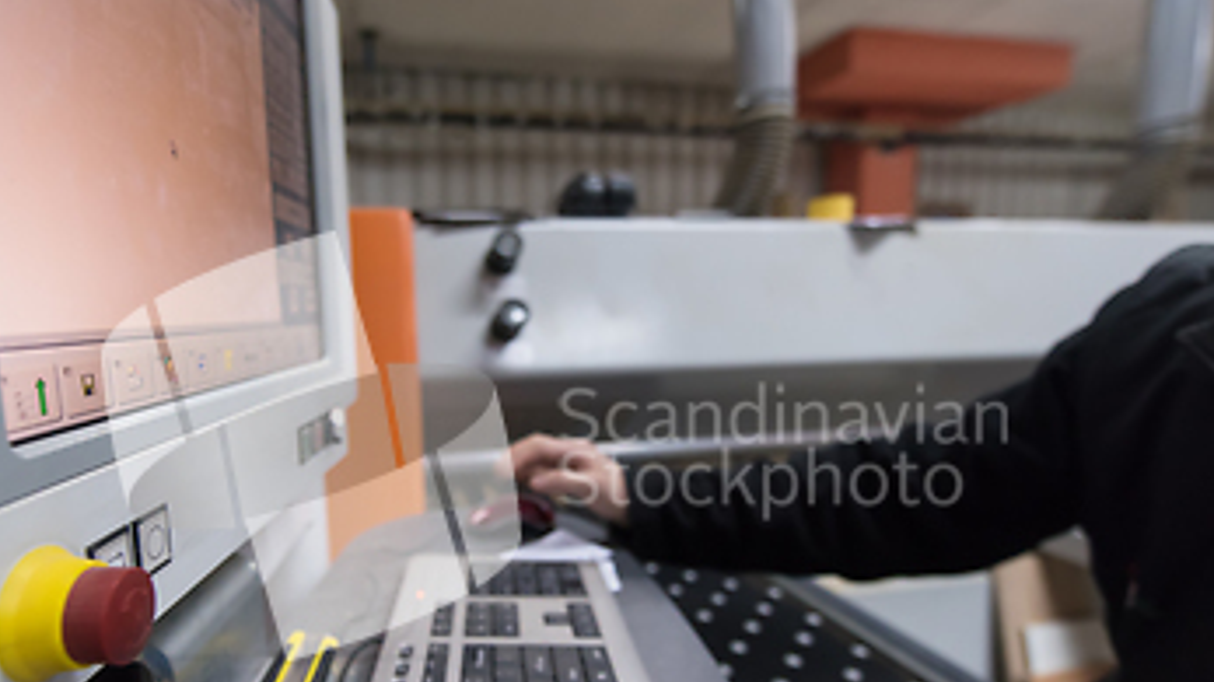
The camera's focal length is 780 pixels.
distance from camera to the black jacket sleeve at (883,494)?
Roughly 64.9 cm.

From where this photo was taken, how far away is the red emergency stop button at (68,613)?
About 23.5 cm.

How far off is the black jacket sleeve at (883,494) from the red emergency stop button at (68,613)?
61.3 cm or so.

